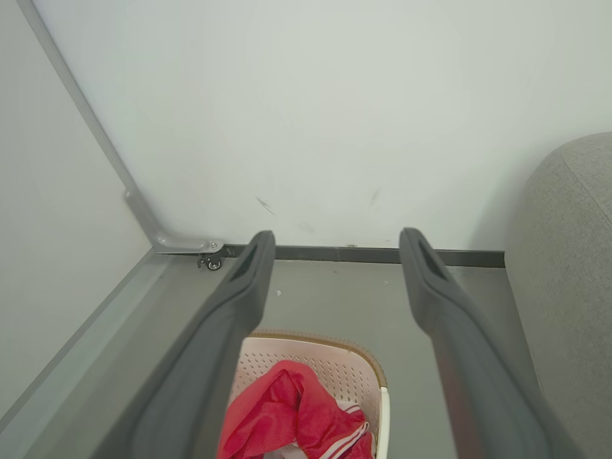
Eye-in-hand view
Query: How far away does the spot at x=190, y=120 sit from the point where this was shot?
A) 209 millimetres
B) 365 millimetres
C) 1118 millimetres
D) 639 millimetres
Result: D
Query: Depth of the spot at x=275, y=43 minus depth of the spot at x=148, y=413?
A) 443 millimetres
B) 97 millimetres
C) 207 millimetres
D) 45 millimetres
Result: A
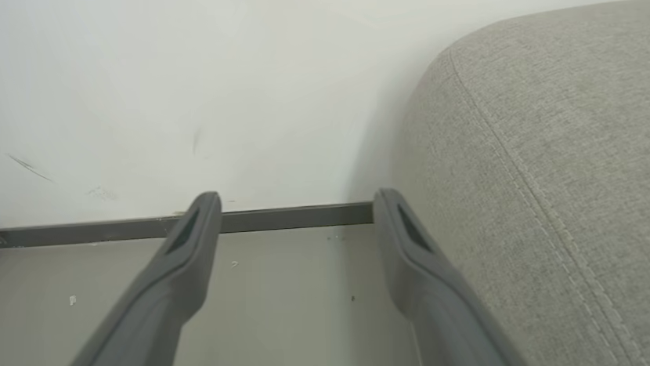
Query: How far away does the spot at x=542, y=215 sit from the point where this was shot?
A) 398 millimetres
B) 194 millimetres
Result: B
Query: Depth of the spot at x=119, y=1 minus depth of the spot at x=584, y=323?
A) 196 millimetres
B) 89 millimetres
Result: A
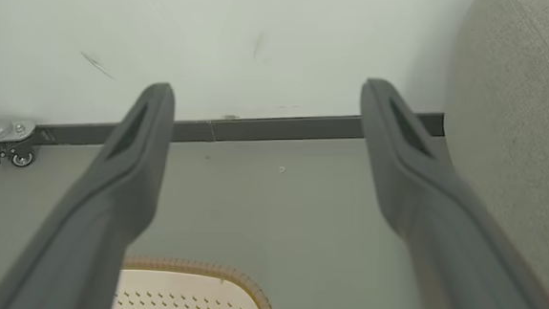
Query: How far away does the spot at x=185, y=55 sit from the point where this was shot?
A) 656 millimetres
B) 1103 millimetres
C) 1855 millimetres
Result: A
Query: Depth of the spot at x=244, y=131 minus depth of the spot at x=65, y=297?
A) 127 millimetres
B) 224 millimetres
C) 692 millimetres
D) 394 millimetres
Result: C
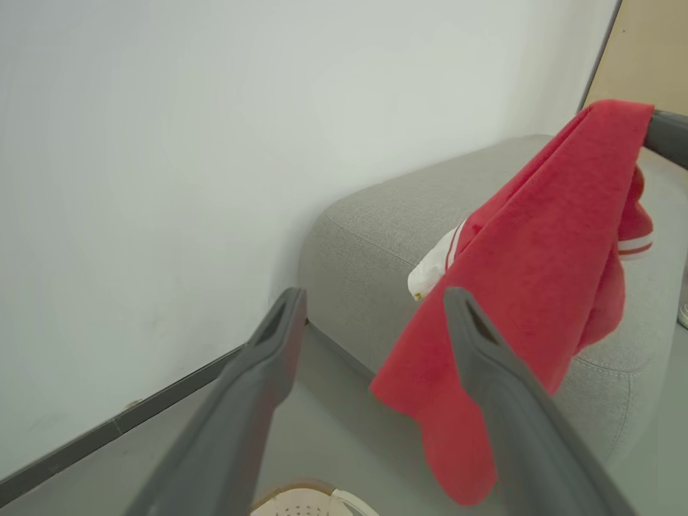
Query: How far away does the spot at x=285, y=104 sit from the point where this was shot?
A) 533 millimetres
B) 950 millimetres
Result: A
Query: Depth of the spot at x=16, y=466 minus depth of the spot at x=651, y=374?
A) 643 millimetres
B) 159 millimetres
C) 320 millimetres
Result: B
